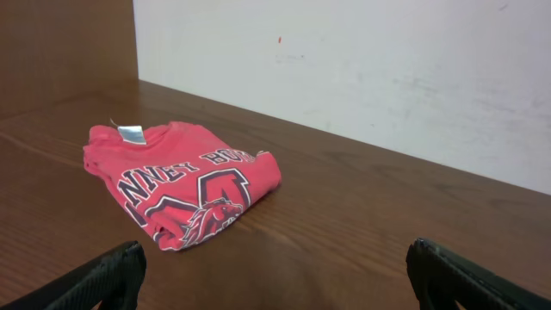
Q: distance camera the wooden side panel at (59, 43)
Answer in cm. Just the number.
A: 53.2
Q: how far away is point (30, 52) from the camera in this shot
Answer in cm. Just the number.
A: 49.0
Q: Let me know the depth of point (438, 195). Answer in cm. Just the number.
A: 48.0
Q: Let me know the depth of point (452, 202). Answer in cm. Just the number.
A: 46.5
